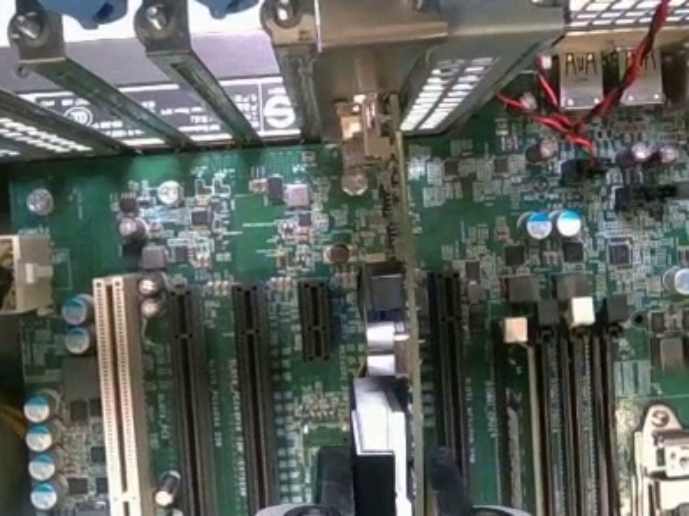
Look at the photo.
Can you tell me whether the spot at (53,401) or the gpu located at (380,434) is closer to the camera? The gpu located at (380,434) sits closer.
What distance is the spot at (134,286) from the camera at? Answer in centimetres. It's roughly 21.1 centimetres from the lens.
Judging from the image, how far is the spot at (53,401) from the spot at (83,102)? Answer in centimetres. Straight line: 11.0 centimetres.
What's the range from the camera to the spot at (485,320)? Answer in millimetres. Maybe 220 millimetres.
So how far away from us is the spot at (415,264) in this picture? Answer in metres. Looks like 0.217 metres.
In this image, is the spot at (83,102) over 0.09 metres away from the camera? yes
